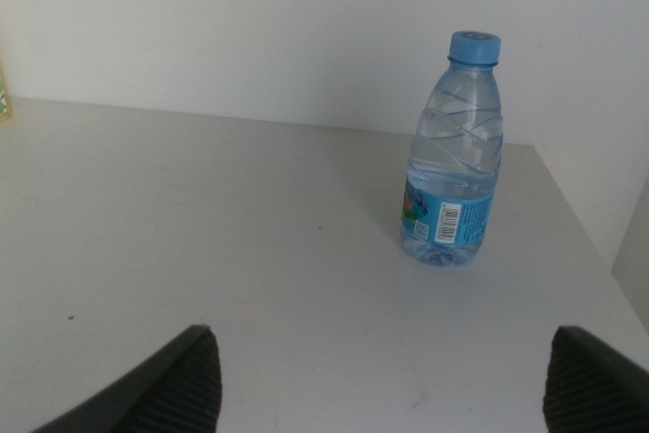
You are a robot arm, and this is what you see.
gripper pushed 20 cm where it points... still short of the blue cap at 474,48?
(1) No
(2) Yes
2
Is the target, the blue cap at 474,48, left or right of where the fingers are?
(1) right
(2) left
1
